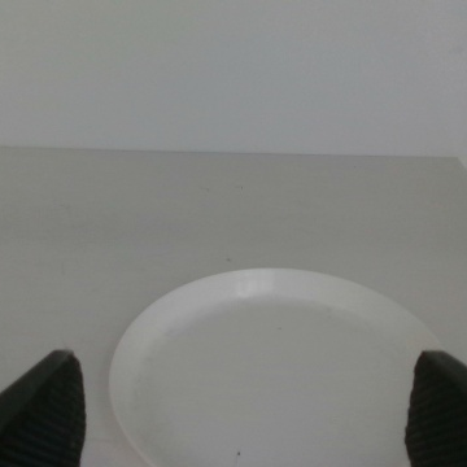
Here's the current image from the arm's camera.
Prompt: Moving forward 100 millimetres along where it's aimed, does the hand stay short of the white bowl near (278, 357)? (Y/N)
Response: Y.

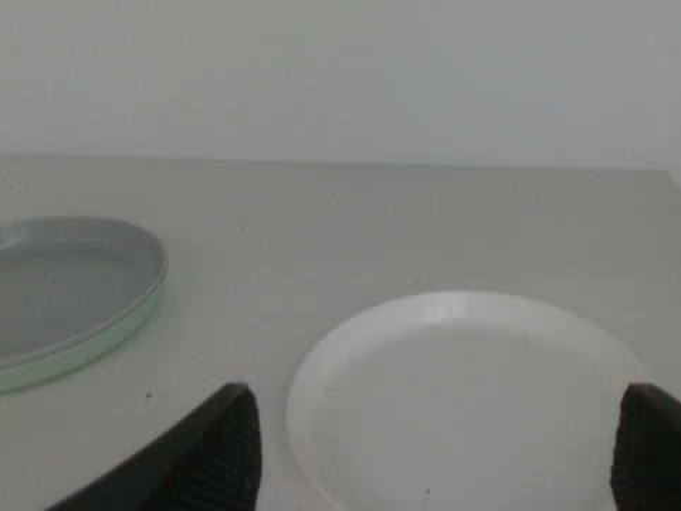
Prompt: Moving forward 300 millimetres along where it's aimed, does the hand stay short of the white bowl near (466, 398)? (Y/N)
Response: N.

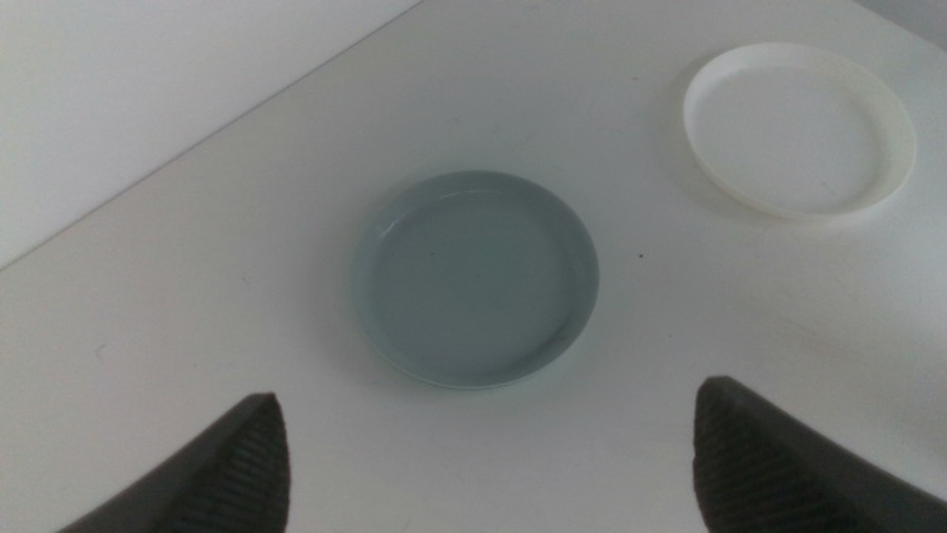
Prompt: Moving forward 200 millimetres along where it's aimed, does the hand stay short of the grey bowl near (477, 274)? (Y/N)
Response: Y.

